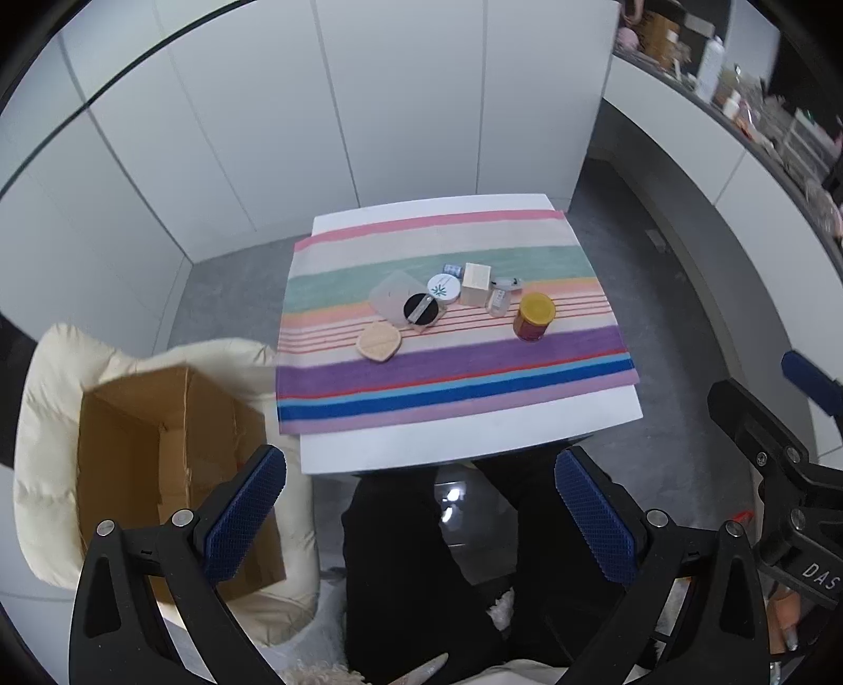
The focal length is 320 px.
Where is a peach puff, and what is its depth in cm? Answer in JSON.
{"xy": [378, 341], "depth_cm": 49.5}
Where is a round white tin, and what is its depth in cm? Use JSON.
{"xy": [443, 289], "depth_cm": 53.1}
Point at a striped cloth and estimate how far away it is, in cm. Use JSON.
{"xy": [453, 369], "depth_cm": 48.6}
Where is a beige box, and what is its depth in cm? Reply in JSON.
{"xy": [476, 285], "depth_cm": 49.0}
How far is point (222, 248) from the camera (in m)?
1.236
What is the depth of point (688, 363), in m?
0.921
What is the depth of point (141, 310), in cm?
92.6
